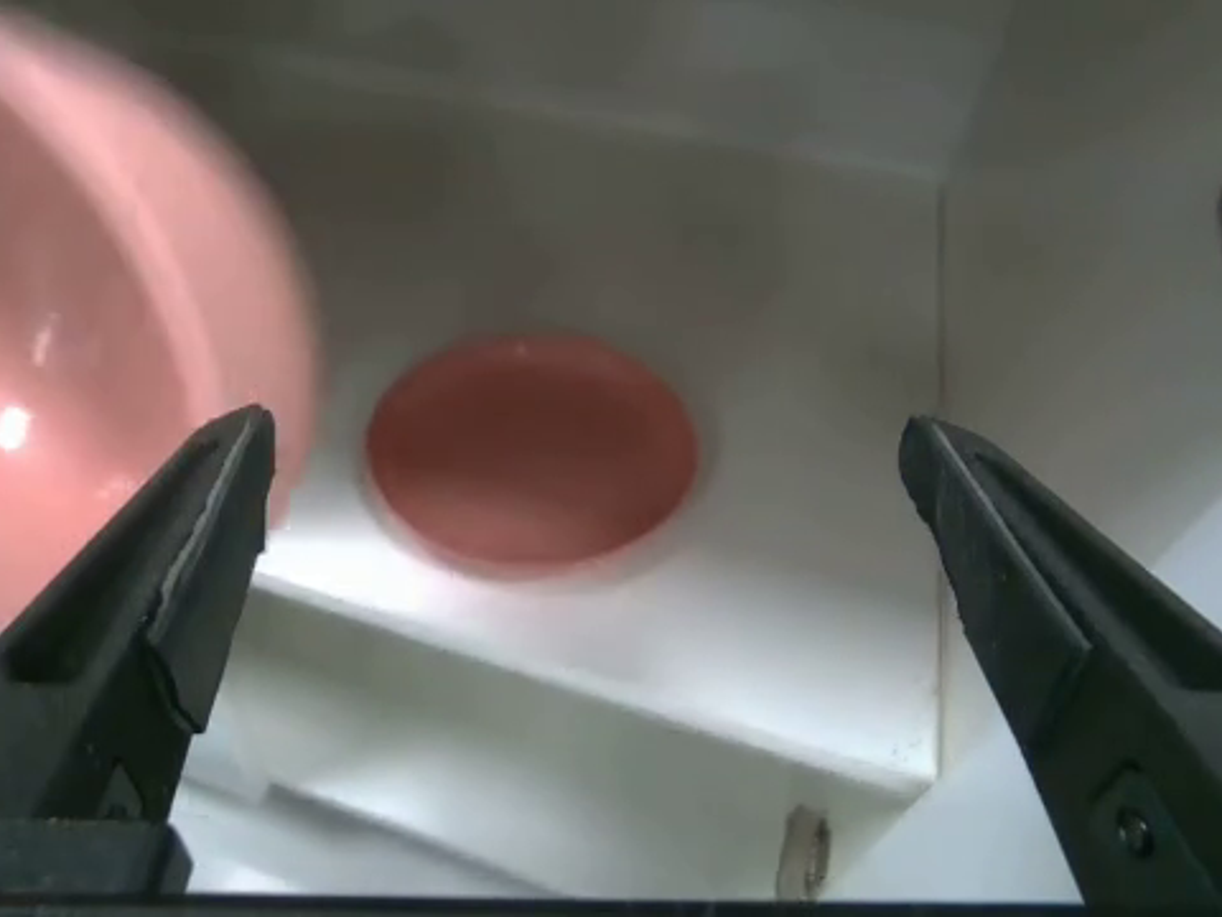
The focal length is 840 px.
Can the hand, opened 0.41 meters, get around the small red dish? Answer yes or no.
Yes
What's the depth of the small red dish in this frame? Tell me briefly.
The camera is 0.468 meters from the small red dish.
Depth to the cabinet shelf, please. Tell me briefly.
Looks like 0.388 meters.
